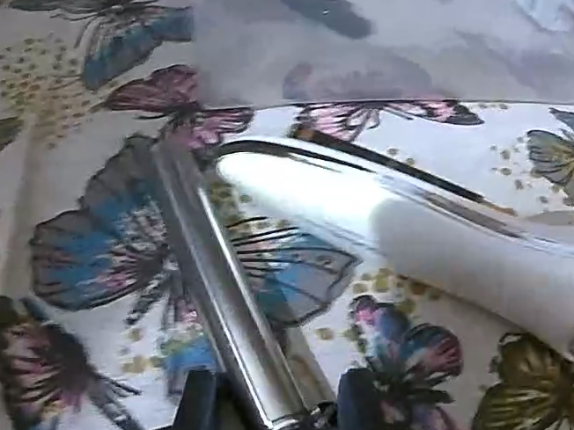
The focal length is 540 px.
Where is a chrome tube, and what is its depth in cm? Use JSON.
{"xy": [283, 419], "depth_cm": 11.8}
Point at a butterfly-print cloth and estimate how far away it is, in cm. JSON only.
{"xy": [28, 319], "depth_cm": 12.9}
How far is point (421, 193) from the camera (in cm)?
13.5
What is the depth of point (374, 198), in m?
0.14
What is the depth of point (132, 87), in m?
0.19
